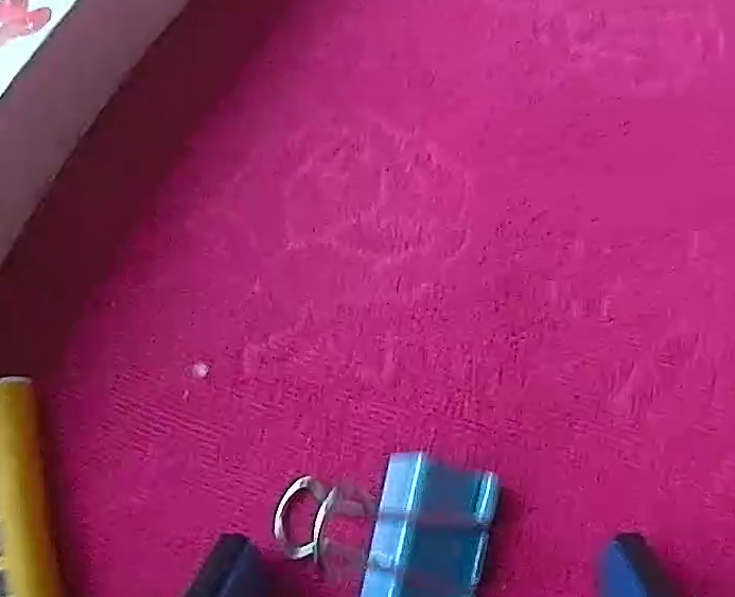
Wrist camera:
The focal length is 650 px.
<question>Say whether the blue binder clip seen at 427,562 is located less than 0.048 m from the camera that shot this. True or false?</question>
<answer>False.</answer>
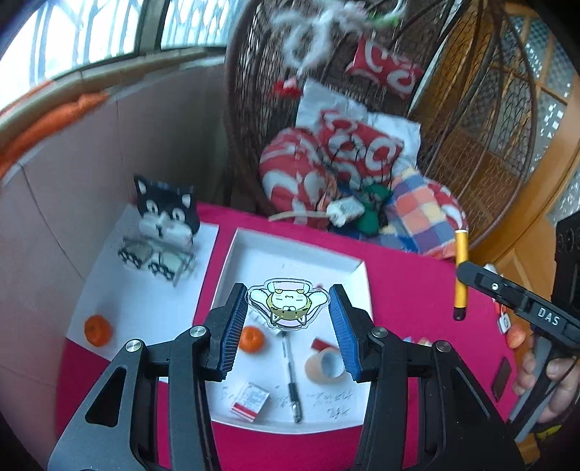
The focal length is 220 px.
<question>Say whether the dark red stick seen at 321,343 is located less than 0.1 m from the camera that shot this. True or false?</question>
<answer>False.</answer>
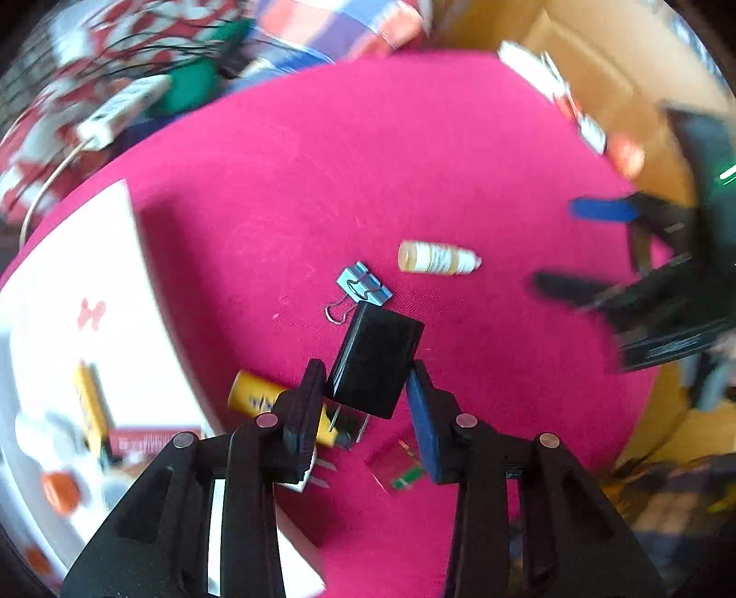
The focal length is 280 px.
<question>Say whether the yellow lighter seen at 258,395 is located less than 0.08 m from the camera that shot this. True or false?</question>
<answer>False.</answer>
